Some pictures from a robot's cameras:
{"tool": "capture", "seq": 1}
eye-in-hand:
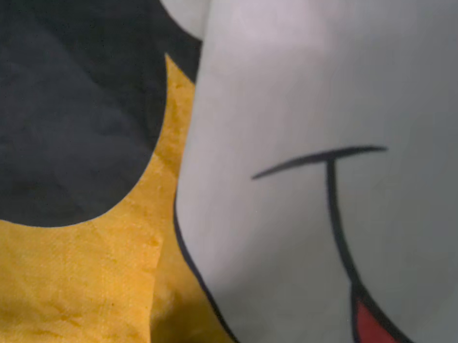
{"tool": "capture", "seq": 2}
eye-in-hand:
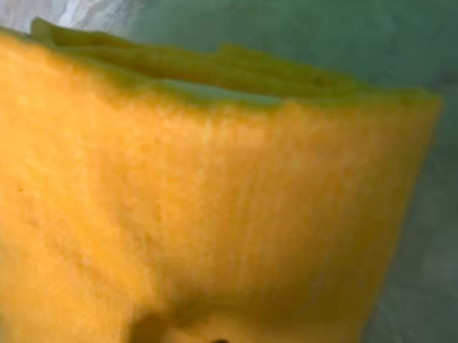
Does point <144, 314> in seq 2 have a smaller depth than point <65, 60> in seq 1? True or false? true
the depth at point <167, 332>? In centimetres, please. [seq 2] 9.3
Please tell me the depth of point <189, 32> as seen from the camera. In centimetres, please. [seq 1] 11.9
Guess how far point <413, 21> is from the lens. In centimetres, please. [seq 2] 8.3
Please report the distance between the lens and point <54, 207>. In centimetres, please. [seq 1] 13.1
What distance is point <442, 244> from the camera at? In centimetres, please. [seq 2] 8.0
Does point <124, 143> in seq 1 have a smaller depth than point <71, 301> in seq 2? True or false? false
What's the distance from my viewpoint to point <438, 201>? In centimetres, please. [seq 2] 8.1
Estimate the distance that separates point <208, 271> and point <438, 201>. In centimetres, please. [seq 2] 5.2
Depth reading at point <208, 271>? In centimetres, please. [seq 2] 8.7
